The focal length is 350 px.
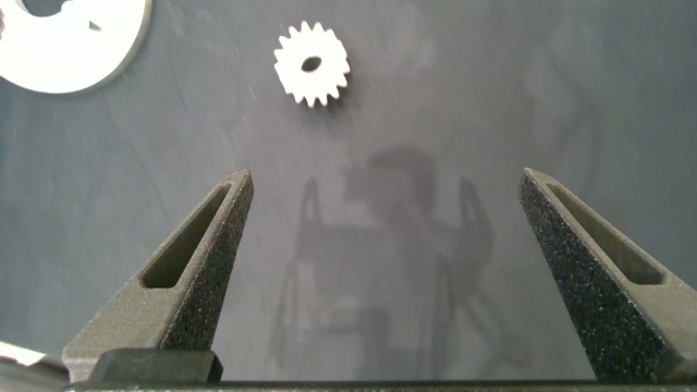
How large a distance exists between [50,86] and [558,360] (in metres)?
0.39

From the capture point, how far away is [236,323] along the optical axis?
0.26 m

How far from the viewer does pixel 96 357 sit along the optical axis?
64 millimetres

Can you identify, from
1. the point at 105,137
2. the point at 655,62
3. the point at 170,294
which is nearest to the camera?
the point at 170,294

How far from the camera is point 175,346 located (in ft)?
0.23

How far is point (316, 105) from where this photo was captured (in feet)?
0.76

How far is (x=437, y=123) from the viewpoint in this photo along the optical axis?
227 mm

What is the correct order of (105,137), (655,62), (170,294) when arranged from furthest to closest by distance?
(105,137)
(655,62)
(170,294)

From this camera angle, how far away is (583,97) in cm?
21.7

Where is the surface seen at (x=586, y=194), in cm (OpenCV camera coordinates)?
(14.8, -0.2, 22.4)

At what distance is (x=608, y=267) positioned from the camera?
8.1 centimetres

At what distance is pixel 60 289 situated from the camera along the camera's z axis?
26.7 cm

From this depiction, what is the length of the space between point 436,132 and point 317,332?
0.16 meters

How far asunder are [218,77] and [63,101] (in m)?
0.12

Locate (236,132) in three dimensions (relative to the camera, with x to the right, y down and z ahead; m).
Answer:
(-0.079, -0.044, 0.239)

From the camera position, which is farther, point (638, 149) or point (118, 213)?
point (118, 213)

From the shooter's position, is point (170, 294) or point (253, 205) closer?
point (170, 294)

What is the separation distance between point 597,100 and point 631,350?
193 mm

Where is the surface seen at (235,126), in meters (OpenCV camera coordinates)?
(-0.079, -0.047, 0.239)

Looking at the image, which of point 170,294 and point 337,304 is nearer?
point 170,294

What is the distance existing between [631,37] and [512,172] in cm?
10.4

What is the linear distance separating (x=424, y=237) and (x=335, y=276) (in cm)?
6.6

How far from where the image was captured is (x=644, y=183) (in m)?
0.22
